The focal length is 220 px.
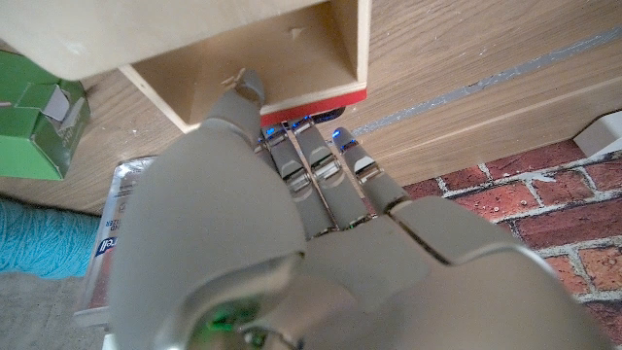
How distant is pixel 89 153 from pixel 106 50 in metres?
0.30

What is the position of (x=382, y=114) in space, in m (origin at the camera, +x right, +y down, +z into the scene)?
(0.106, -0.085, 0.302)

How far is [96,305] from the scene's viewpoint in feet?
0.76

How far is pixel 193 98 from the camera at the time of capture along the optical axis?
134 millimetres

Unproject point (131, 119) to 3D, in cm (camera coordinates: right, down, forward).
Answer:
(-20.2, -6.6, 25.0)

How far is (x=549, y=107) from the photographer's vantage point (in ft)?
1.12

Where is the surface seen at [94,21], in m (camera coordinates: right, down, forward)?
(-0.071, -0.049, 0.073)

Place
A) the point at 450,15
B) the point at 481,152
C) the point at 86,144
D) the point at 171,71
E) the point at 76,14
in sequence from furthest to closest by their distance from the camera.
the point at 481,152, the point at 86,144, the point at 450,15, the point at 171,71, the point at 76,14

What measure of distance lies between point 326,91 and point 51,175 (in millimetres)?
252

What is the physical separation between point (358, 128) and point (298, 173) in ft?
0.74

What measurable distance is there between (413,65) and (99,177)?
1.520 ft

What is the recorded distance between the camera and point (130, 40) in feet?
0.26

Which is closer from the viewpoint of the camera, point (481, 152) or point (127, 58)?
point (127, 58)

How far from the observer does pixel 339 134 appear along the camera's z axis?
0.15 meters

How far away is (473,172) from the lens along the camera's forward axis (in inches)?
19.30

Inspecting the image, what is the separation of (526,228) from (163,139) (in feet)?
2.12

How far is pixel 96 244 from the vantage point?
0.841 ft

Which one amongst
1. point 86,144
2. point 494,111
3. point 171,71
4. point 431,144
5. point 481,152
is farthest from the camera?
point 481,152

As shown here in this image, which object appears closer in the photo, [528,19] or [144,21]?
[144,21]

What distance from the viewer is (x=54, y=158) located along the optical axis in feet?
0.61

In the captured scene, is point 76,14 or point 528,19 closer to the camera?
point 76,14

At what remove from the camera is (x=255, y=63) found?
5.27 inches

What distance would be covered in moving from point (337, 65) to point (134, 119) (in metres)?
0.25
